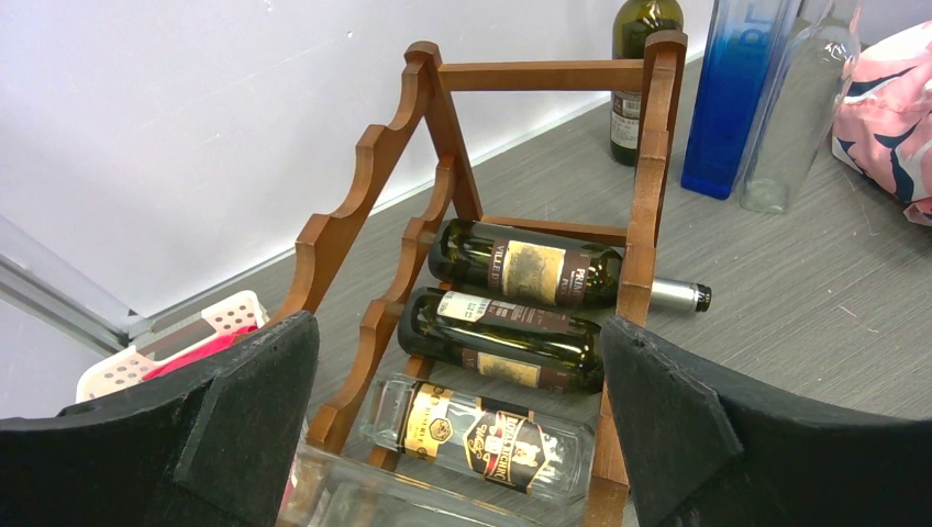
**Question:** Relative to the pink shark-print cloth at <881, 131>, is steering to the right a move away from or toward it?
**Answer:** Toward.

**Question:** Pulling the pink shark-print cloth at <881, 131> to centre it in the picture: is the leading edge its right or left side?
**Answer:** Left.

